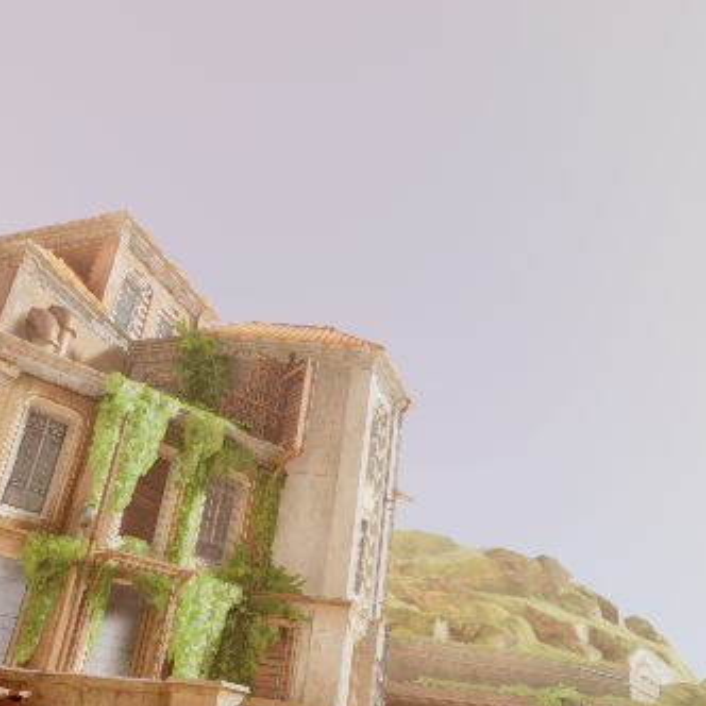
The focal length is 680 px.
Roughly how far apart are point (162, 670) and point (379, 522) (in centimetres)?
864

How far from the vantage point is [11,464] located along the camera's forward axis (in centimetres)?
1659

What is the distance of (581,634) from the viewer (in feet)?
103

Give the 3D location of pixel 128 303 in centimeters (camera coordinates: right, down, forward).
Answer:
(-824, -159, 2567)

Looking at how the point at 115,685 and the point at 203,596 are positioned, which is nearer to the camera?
the point at 115,685

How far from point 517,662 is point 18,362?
19.2m

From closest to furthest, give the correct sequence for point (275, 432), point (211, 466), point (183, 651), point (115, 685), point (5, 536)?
point (115, 685), point (5, 536), point (183, 651), point (211, 466), point (275, 432)

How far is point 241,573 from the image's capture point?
18829 millimetres

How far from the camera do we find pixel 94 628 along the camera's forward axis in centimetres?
1568

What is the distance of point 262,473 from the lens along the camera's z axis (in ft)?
67.8

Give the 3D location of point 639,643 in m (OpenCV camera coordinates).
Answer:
(14.95, 15.28, 33.45)

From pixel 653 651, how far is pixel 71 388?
102 feet

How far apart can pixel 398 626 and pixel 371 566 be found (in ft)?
24.8

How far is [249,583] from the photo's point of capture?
18988 millimetres

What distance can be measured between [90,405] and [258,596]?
7015 millimetres

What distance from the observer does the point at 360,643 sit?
20267mm

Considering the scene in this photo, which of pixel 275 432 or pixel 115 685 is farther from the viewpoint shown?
pixel 275 432

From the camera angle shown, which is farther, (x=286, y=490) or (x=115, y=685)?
(x=286, y=490)

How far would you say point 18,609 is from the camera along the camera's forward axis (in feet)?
50.1

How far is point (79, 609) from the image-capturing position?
15.9 meters

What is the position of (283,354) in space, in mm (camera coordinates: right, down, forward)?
(-2316, 239, 23182)

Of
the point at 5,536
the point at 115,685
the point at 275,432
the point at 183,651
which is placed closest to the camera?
the point at 115,685

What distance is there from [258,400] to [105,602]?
7836mm
